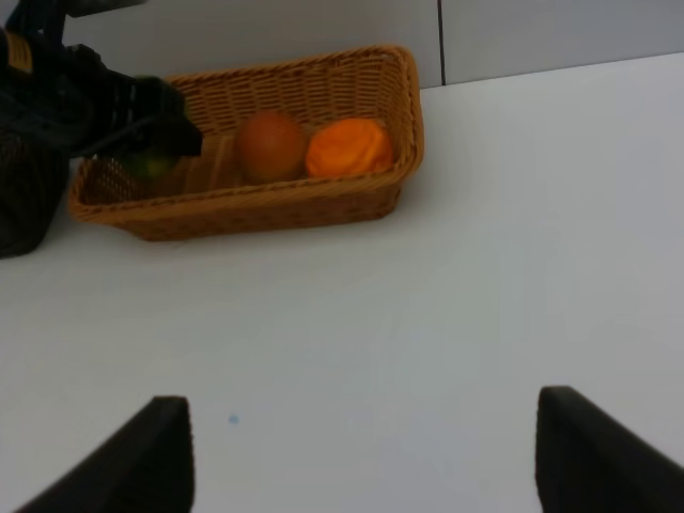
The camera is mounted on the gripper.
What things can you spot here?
A woven basket, round orange and reddish items, a green item, a black gripper and a pale table.

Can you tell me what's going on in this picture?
A dark robotic gripper reaches into a brown woven basket holding round orange and reddish items and something green, on a pale table.

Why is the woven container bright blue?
It isn't blue; the woven container is brown.

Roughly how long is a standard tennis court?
About 24 metres.

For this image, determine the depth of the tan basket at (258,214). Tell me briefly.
From the lens, the tan basket at (258,214) is about 20.4 inches away.

